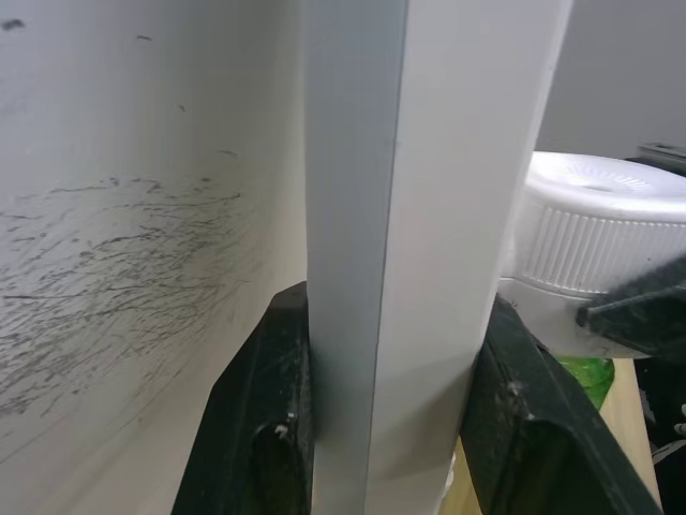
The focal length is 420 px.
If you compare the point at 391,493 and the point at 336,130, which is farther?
the point at 391,493

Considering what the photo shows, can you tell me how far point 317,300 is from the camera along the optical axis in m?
0.06

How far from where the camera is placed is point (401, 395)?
0.218ft

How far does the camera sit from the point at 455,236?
0.06 metres

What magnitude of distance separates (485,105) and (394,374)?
40 millimetres

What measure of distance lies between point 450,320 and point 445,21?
39mm

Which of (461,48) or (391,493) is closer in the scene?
(461,48)

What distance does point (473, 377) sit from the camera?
6.8cm

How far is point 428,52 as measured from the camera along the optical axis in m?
0.05

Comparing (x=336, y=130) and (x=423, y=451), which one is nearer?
(x=336, y=130)

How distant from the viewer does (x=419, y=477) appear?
0.08 m

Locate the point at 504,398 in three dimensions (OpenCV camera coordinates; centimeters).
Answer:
(2.3, 2.1, 5.9)

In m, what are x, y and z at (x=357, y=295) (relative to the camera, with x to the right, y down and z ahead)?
(0.002, 0.006, 0.060)

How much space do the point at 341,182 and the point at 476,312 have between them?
27 mm

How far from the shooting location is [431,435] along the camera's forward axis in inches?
2.85

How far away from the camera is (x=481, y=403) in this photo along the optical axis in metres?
0.07

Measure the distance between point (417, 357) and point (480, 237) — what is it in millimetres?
20
